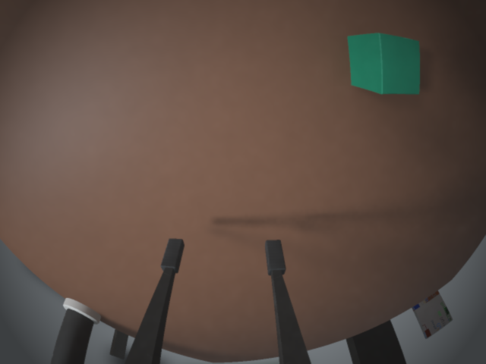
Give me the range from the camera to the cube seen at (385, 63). Somewhere near 0.062 meters.
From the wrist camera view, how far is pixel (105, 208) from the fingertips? Pixel (105, 208) is 0.097 meters away.
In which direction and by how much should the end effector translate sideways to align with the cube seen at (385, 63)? Best guess: 0.074 meters right.
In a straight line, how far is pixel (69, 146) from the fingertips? I'd put it at 0.126 meters.
